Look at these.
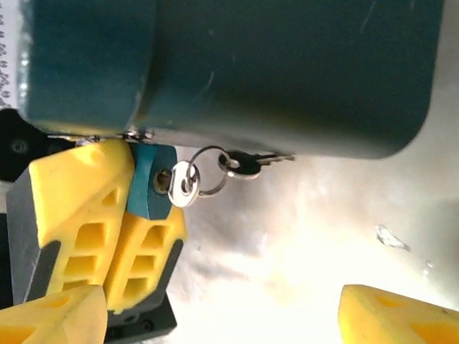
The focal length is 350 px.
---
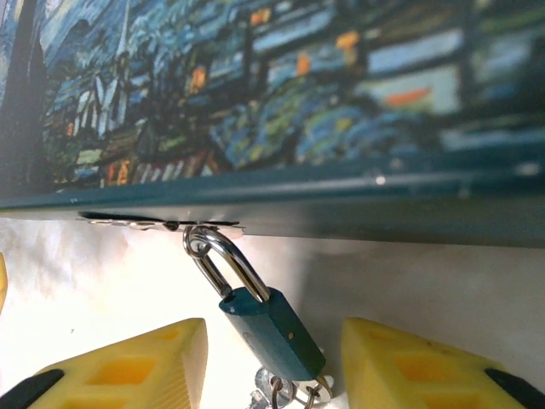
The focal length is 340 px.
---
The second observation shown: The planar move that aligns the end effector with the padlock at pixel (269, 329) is 1 mm left and 10 mm up.
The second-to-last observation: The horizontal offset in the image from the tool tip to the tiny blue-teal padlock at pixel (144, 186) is 25 mm left.
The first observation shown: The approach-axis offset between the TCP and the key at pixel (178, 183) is 24 mm.
